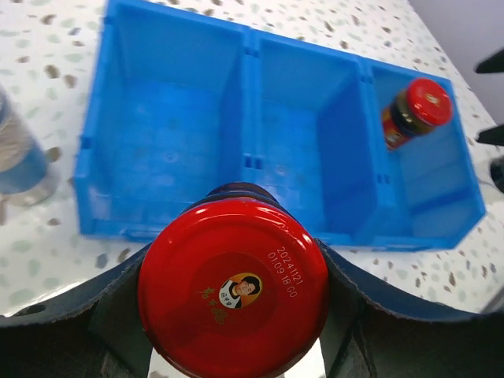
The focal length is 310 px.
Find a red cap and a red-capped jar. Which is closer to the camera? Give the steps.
Red cap: pixel (233, 290), depth ~ 10.2 cm
Red-capped jar: pixel (422, 108), depth ~ 35.8 cm
Comparison: 10.2 < 35.8
Answer: red cap
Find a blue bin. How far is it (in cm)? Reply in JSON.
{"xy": [205, 102], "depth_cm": 42.5}
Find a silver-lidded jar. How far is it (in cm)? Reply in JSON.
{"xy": [28, 179], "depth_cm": 27.8}
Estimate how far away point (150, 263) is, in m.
0.10
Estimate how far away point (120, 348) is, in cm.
8.8
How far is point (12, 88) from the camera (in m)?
0.35
